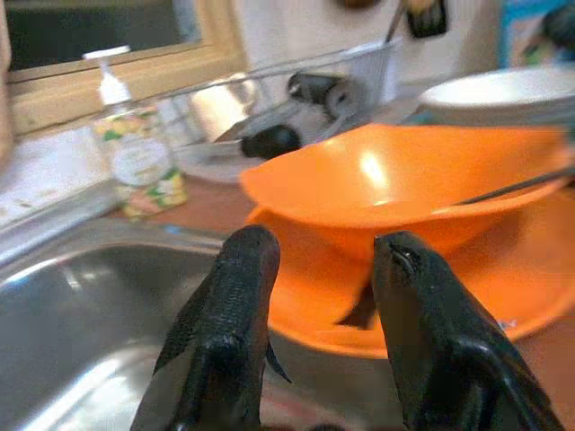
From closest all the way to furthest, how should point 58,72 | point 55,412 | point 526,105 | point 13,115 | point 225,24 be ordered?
1. point 526,105
2. point 55,412
3. point 13,115
4. point 58,72
5. point 225,24

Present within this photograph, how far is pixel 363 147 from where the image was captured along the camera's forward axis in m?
0.320

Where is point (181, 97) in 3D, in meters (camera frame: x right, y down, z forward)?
(-0.173, -0.188, 0.578)

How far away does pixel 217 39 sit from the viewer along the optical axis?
2.322 feet

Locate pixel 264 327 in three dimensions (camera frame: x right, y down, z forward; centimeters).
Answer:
(-0.5, 2.3, 7.5)

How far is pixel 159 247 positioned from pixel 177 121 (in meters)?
0.289

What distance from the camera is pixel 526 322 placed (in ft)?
0.495

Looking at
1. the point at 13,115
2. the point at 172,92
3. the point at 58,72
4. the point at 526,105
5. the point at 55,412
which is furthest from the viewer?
the point at 172,92

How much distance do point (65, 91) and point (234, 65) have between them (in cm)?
33.6

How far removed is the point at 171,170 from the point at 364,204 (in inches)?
9.42

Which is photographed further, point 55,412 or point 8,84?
point 8,84

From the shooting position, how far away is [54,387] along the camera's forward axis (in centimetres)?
35.9

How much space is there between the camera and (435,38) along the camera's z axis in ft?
2.293

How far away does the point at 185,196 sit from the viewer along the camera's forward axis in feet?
1.446

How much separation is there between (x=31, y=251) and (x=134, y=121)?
0.176 metres

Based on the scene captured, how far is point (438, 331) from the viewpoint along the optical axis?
6.2cm

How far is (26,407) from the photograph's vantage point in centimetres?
34.1

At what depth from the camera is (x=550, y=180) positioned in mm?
168

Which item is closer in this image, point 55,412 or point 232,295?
point 232,295

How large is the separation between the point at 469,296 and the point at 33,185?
494 millimetres

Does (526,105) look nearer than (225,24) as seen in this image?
Yes

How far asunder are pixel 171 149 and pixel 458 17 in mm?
583

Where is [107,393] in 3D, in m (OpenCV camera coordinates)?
(-0.190, 0.185, 0.376)
